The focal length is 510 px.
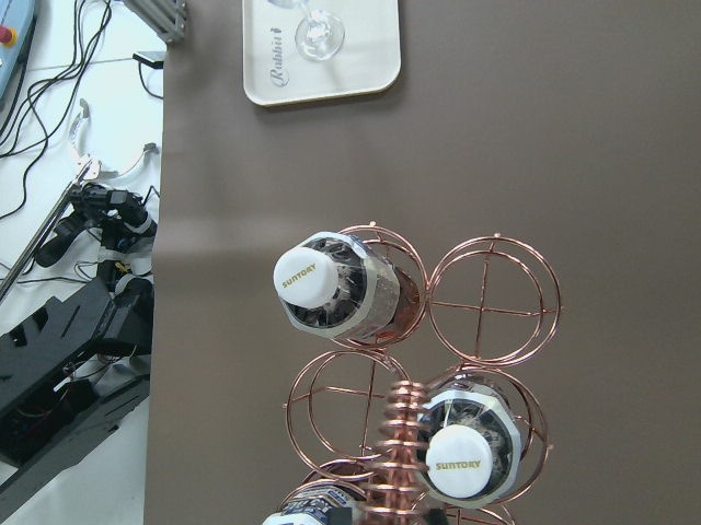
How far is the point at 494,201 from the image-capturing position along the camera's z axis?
2.091 feet

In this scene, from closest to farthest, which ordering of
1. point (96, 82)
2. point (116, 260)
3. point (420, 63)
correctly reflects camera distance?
point (420, 63) → point (116, 260) → point (96, 82)

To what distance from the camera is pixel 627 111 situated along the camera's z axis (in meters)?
0.612

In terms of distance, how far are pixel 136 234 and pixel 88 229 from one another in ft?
0.246

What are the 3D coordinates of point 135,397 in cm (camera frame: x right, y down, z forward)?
(-31.8, 19.5, 75.2)

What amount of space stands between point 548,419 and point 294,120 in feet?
1.654

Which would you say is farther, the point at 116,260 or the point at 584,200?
the point at 116,260

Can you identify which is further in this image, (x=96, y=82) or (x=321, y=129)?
(x=96, y=82)

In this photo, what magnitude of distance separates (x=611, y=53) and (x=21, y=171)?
968 mm

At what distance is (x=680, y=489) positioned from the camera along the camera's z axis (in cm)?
56.8

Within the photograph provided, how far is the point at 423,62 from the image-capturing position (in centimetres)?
67.1

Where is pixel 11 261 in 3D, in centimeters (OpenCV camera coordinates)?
(-60.8, -0.6, 90.9)

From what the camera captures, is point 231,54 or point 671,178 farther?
point 231,54

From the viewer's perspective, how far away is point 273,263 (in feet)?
2.274

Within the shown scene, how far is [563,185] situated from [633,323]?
0.182 metres

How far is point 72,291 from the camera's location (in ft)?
2.847

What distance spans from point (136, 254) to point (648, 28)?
80.2 centimetres

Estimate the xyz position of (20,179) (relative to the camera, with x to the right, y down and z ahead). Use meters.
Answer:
(-0.599, -0.155, 0.920)

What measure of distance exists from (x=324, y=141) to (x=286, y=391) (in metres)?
0.339

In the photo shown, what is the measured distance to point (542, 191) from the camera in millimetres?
626

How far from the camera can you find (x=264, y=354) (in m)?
0.686

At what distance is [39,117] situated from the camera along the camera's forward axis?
0.921 meters

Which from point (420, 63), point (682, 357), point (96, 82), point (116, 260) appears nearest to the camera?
point (682, 357)
